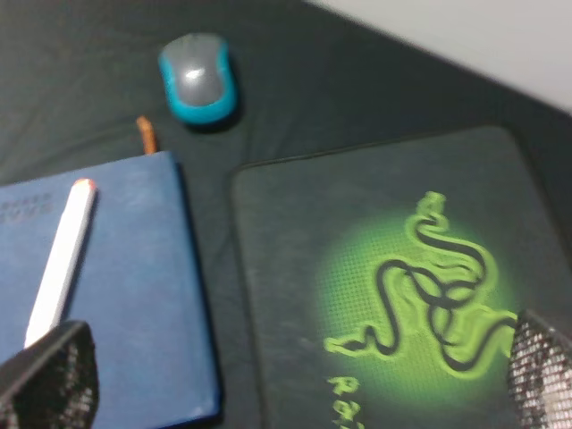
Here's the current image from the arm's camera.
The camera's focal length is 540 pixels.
From the fingertips, the distance to the mouse comes to 38 cm.
